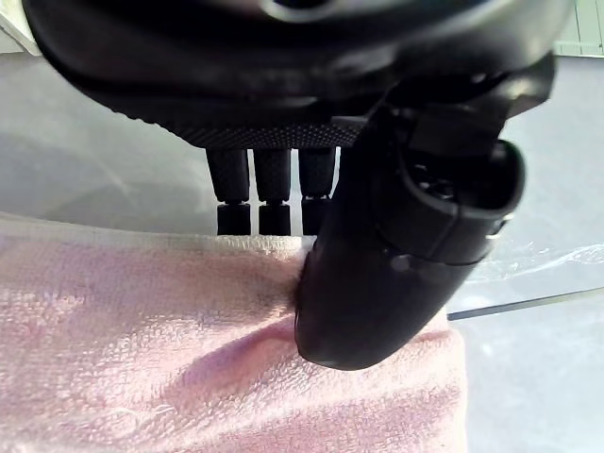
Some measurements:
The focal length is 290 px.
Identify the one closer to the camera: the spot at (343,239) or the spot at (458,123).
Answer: the spot at (458,123)
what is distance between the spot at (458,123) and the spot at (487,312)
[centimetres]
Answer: 22.0 cm
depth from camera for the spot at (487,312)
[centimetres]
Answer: 22.3 cm
